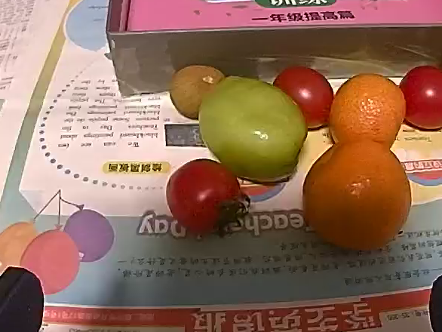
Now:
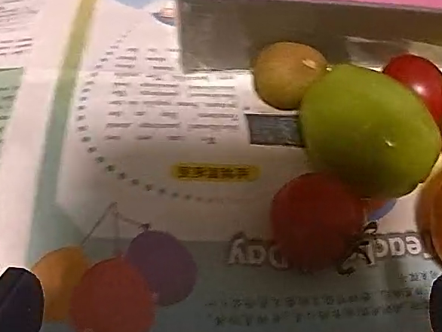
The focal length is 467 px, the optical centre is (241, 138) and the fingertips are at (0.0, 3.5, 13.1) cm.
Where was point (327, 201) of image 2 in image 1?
[205, 180]
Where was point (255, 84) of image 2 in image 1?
[172, 101]
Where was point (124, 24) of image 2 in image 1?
[82, 63]
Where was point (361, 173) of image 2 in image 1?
[237, 159]
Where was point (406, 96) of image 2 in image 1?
[274, 96]
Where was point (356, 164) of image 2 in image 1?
[232, 152]
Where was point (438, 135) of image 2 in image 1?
[308, 127]
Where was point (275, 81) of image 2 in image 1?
[180, 96]
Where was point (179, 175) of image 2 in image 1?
[109, 170]
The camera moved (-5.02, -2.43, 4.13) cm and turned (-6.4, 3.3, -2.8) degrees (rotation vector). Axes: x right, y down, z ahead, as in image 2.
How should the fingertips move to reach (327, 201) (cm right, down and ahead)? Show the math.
In image 1: (205, 180)
Lens distortion: small
Without the rotation = (205, 180) rotated by (6.4, -3.3, 2.8) degrees = (177, 125)
Disparity in x = 177 − 327 = -150 px
Pixels from centre = 177 − 241 = -64 px
Depth = (focal length × move right − pixels from centre × move ahead) / disparity = (467 × (-5.02) − (-64) × 4.13) / (-150) = (-2344.34 − (-264.32)) / (-150) = -2080.02 / (-150) = 13.9 cm
Right of the camera = (x − centre x) × depth / focal length = (327 − 241) × 13.9 / 467 = 2.6 cm
Down from the camera = (y − centre y) × depth / focal length = (201 − 138) × 13.9 / 467 = 1.9 cm
Offset = (right, down, depth) − fingertips = (2.6, 1.9, 13.9) − (0.0, 3.5, 13.1) = (2.6, -1.6, 0.8) cm
Is that point where the fingertips would close? maybe
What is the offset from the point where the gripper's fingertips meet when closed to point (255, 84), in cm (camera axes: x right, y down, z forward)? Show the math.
In image 1: (172, 101)
Lens distortion: small
Without the rotation = (172, 101) rotated by (6.4, -3.3, 2.8) degrees = (146, 43)
Disparity in x = 146 − 255 = -109 px
Pixels from centre = 146 − 241 = -95 px
Depth = (focal length × move right − pixels from centre × move ahead) / disparity = (467 × (-5.02) − (-95) × 4.13) / (-109) = (-2344.34 − (-392.35)) / (-109) = -1951.99 / (-109) = 17.9 cm
Right of the camera = (x − centre x) × depth / focal length = (255 − 241) × 17.9 / 467 = 0.5 cm
Down from the camera = (y − centre y) × depth / focal length = (84 − 138) × 17.9 / 467 = -2.1 cm
Offset = (right, down, depth) − fingertips = (0.5, -2.1, 17.9) − (0.0, 3.5, 13.1) = (0.5, -5.6, 4.8) cm
Is that point where the fingertips would close? no
